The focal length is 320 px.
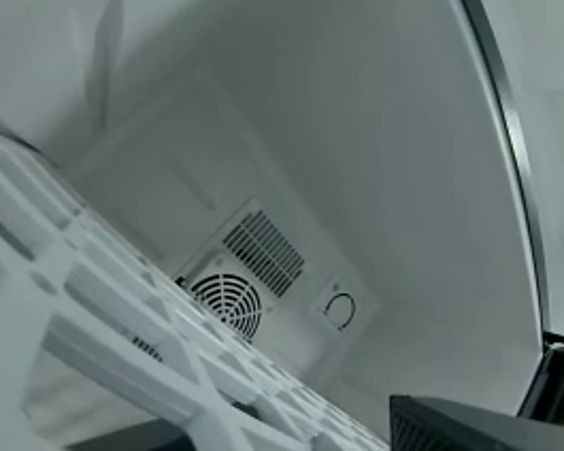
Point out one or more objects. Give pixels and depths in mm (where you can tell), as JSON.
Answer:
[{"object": "fan vent", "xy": [243, 275], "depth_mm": 291}, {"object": "shelf", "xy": [18, 392]}]

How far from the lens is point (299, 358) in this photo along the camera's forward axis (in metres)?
0.337

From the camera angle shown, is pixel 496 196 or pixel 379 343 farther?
pixel 379 343

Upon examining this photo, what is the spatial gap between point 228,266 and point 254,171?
3.48 inches

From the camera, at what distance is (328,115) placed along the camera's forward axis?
195 millimetres

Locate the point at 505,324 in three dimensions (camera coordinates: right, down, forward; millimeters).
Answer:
(193, 87, 231)

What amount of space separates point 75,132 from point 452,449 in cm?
19.6

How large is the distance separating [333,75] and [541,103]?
240.0 centimetres

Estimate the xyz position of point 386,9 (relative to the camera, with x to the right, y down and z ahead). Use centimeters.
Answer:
(4.2, -9.3, 11.7)

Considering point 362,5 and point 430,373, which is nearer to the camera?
point 362,5

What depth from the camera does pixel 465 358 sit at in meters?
0.273

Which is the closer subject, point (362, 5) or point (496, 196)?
point (362, 5)

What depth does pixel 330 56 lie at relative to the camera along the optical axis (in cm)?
15.5

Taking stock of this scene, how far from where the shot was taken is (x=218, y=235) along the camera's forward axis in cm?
27.8

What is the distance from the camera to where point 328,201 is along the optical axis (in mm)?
280

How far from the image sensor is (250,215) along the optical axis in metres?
0.291

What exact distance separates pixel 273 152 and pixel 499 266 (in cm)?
19.9

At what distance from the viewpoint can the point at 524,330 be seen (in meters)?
0.218
